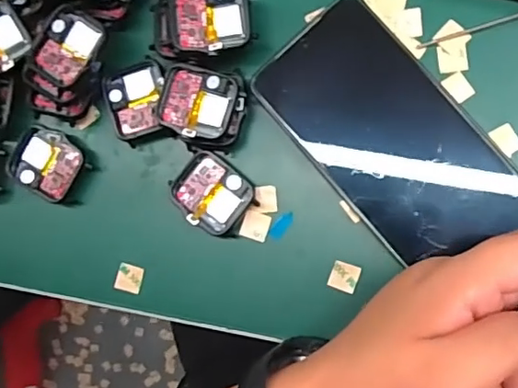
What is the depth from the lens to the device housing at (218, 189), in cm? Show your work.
Edges: (180, 174), (241, 223)
True span across the view: about 4.5 cm
Span in the image = sqrt((241 - 180)^2 + (223 - 174)^2) = 78 px
Focal length: about 560 px
Distance = focal length * true span / span in the image = 560 * 4.5 / 78 = 32.3 cm
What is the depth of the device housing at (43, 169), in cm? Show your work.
Edges: (15, 146), (79, 179)
True span across the view: about 4.3 cm
Span in the image = sqrt((79 - 15)^2 + (179 - 146)^2) = 72 px
Distance = focal length * true span / span in the image = 560 * 4.3 / 72 = 33.4 cm
